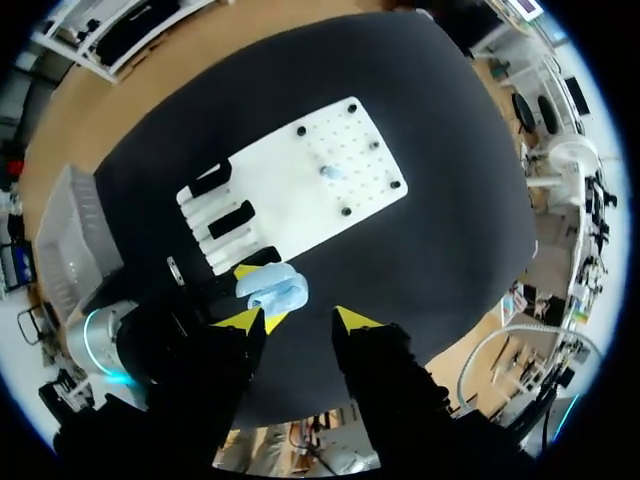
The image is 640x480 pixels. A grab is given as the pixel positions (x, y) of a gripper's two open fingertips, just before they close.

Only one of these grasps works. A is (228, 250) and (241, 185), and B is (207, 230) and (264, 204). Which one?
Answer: B

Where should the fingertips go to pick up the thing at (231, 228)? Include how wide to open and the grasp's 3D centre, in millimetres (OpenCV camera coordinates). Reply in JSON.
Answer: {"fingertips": [[227, 205], [243, 234]], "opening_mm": 43, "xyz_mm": [-91, -18, 261]}

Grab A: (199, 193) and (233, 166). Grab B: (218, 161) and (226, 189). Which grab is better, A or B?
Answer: B

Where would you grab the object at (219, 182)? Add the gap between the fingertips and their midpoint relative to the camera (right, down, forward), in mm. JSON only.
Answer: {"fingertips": [[209, 167], [221, 193]], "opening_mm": 41, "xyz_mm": [-120, -70, 255]}

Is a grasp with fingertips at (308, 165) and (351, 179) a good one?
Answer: Yes

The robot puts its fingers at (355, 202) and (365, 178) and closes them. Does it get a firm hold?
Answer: No

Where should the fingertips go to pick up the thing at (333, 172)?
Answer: [[324, 186], [334, 162]]

